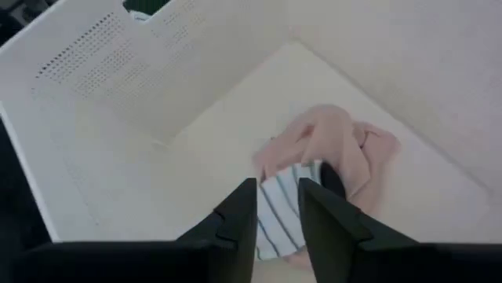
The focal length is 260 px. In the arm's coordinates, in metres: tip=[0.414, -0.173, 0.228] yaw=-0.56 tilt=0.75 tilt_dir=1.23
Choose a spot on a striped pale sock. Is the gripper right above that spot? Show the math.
Striped pale sock: pixel (278, 207)
Where the gripper would land: (298, 221)
Error right in the picture ≈ -0.019 m
Error up in the picture ≈ 0.011 m
Picture right, in the arm's axes = (cos(yaw), sin(yaw)) = (cos(-0.56), sin(-0.56)) = (0.847, -0.531)
Picture up, in the arm's axes = (-sin(yaw), cos(yaw)) = (0.531, 0.847)
Move = error right * picture right + error up * picture up = -0.019 * (0.847, -0.531) + 0.011 * (0.531, 0.847) = (-0.010, 0.019) m
Target = tip + move = (0.414, -0.173) + (-0.010, 0.019) = (0.404, -0.154) m
Length of the move = sqrt((-0.010)^2 + 0.019^2) = 0.021 m
Lined up (within 0.02 m)? 0.021 >= 0.02, so no
